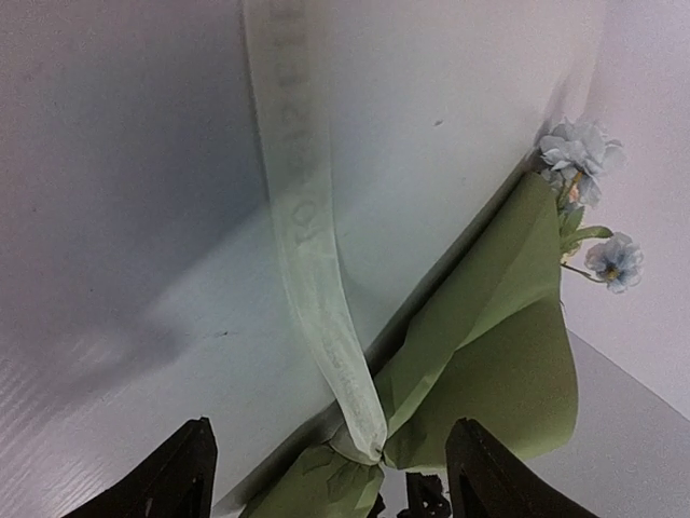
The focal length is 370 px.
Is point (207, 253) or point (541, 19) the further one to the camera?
point (541, 19)

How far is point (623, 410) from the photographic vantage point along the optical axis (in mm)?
668

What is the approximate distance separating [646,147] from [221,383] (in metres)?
0.60

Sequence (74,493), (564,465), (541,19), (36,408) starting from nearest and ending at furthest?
(36,408), (74,493), (541,19), (564,465)

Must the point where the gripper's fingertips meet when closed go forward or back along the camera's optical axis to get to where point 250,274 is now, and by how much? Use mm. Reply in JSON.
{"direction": "forward", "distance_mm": 20}

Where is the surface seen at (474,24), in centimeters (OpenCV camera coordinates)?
(5.7, -9.4, 12.4)

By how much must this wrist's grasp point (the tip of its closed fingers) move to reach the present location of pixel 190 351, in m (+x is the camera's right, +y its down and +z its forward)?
(-0.048, -0.020, 0.017)

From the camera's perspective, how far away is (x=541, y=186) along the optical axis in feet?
0.85

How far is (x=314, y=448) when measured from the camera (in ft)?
0.77

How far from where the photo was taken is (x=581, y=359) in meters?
0.77

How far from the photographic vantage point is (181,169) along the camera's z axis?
7.7cm

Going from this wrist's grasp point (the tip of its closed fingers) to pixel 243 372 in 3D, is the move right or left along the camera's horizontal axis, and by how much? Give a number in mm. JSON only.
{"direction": "left", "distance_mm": 38}

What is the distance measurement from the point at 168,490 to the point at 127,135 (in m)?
0.08

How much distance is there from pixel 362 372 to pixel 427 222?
0.277ft

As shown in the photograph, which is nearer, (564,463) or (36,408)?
(36,408)

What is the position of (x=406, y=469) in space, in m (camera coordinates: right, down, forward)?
(0.049, 0.148, 0.218)

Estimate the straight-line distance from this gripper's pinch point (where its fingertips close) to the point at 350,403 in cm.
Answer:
8.9

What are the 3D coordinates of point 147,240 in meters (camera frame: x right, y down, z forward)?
(-0.045, -0.003, 0.079)

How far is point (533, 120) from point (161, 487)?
30.4cm

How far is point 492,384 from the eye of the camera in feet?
0.72

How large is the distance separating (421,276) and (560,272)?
0.406ft

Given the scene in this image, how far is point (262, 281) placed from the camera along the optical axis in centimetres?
11.9

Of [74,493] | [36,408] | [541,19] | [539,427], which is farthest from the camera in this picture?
[539,427]

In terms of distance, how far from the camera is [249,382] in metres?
0.15

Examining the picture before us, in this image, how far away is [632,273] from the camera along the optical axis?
0.30 m

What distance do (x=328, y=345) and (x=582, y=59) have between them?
14.70 inches

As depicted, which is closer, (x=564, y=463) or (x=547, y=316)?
(x=547, y=316)
